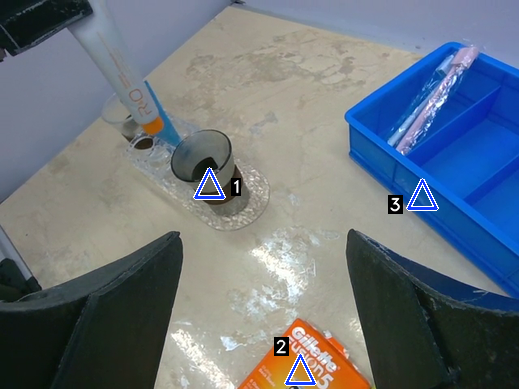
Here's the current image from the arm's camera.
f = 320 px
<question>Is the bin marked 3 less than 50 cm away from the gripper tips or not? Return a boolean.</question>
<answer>true</answer>
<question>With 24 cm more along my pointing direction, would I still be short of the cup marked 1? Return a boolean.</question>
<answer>false</answer>
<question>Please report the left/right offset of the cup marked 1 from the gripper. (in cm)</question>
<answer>left by 6.8 cm</answer>
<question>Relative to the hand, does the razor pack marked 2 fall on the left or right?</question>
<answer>right</answer>
